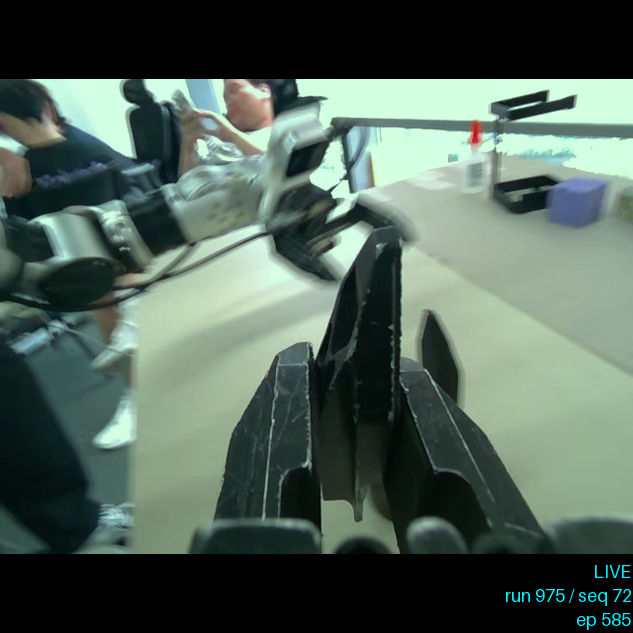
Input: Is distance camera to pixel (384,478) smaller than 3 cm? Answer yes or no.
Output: no
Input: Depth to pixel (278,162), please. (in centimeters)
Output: Looks like 32.9 cm.
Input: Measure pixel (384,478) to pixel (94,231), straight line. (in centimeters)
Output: Straight line: 35.5 cm.
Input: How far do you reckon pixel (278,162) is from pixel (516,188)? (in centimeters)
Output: Roughly 48.6 cm in a straight line.
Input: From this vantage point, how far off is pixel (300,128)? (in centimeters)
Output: Its depth is about 31.2 cm.
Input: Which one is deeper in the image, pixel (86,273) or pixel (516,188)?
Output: pixel (516,188)
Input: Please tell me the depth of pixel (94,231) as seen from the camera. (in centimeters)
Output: It's about 33.9 cm away.
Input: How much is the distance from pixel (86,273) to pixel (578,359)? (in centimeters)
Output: 42.1 cm
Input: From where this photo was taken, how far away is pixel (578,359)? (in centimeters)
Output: I'd say 32.4 cm.
